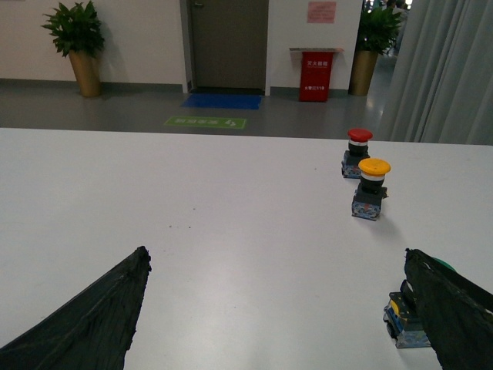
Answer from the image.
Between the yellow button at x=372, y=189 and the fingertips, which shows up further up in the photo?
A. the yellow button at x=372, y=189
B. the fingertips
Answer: A. the yellow button at x=372, y=189
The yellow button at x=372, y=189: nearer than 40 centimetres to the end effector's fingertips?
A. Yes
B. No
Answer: A. Yes
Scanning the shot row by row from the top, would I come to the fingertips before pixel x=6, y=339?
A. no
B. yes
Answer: B. yes
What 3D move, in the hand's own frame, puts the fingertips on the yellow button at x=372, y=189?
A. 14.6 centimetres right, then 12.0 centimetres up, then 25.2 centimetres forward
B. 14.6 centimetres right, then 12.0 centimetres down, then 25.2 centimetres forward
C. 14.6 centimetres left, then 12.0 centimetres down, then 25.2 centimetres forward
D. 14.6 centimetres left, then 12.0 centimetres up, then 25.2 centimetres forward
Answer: B. 14.6 centimetres right, then 12.0 centimetres down, then 25.2 centimetres forward
